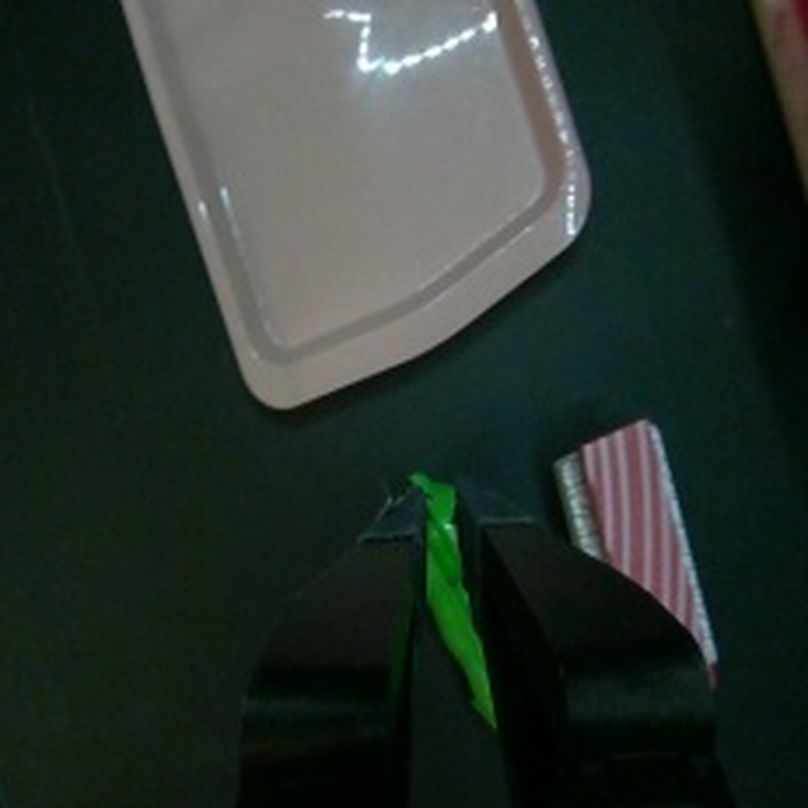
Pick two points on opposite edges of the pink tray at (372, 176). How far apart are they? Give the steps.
True size ≈ 16.3 cm
Opposite edges: (189, 211), (562, 90)
Apparent size = √((562 − 189)² + (211 − 90)²) = 392 px
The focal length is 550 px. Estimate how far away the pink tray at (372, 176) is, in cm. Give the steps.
Distance from the camera = focal length × true size ÷ apparent size = 550 × 16.3 ÷ 392 = 22.9 cm
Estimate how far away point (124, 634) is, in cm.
24.3
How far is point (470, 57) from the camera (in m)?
0.24
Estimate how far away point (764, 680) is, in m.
0.22
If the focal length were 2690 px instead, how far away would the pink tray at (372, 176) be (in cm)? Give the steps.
Distance from the camera = focal length × true size ÷ apparent size = 2690 × 16.3 ÷ 392 = 111.9 cm
